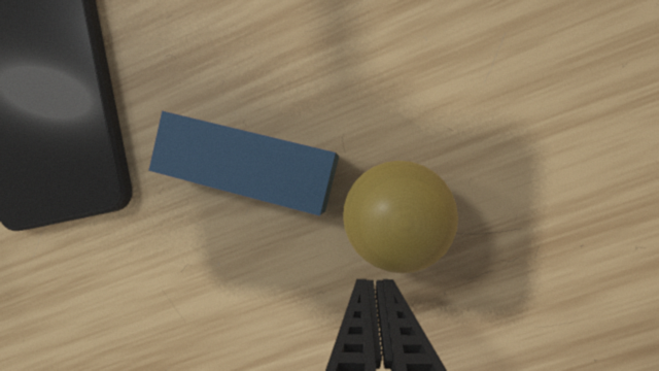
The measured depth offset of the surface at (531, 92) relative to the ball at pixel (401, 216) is 3.5 cm.
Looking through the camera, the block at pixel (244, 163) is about 13.7 cm away.
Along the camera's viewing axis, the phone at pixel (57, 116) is 15.8 cm out.
